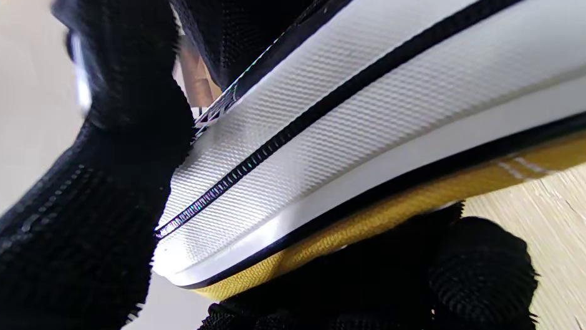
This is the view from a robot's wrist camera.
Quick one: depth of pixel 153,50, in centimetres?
7.4 cm.
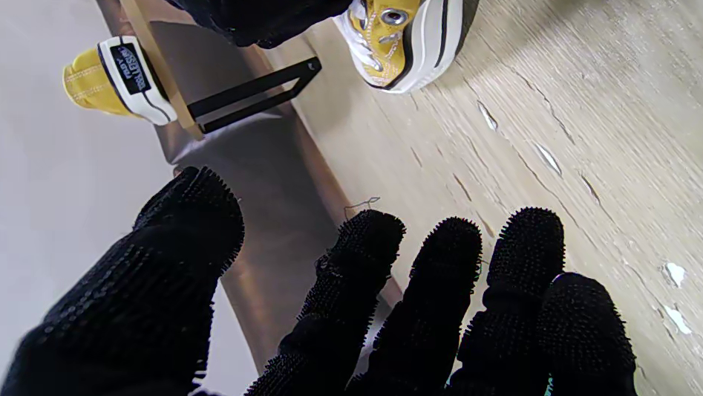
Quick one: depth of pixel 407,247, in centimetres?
44.2 cm.
